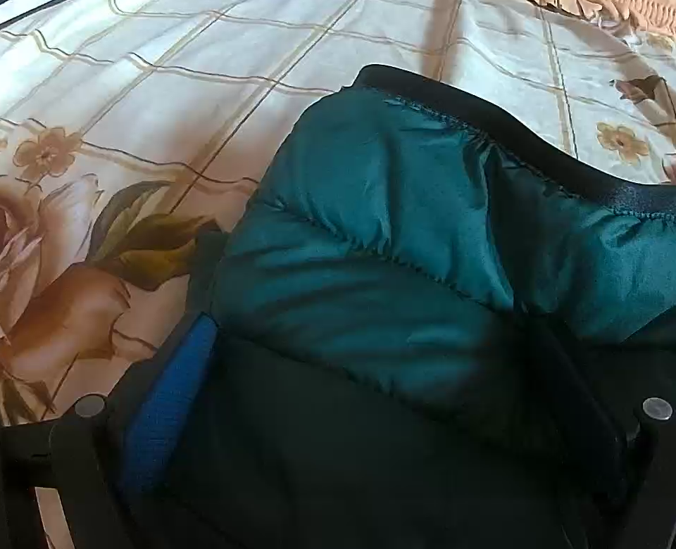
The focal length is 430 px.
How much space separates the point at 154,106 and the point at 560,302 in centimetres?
27.1

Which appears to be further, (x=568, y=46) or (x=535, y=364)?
(x=568, y=46)

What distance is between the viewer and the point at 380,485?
93mm

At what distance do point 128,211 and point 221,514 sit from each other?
168 millimetres

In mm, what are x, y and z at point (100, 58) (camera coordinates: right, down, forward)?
(-213, -178, 302)

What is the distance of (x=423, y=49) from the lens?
0.306 meters

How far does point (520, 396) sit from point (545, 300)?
26 millimetres

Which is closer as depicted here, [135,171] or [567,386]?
[567,386]

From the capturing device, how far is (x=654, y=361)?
0.098 m

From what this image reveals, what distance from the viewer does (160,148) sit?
0.237m

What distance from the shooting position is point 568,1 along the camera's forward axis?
1.730 ft

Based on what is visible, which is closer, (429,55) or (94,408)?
(94,408)

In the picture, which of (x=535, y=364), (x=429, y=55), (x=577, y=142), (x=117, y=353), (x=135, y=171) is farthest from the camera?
(x=429, y=55)

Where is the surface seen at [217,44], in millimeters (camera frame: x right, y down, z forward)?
(-103, -184, 309)

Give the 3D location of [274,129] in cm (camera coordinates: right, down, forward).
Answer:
(-3.9, -8.5, 24.5)

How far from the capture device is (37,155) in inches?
9.21

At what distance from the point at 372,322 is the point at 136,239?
0.472 ft

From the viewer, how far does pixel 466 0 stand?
35.4 cm

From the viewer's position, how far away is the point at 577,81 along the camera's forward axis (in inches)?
11.56

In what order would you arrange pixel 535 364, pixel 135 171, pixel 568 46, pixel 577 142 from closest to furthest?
1. pixel 535 364
2. pixel 135 171
3. pixel 577 142
4. pixel 568 46

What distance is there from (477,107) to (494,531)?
0.370ft

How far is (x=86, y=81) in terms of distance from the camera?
27.7 centimetres

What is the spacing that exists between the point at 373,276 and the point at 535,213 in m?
0.046
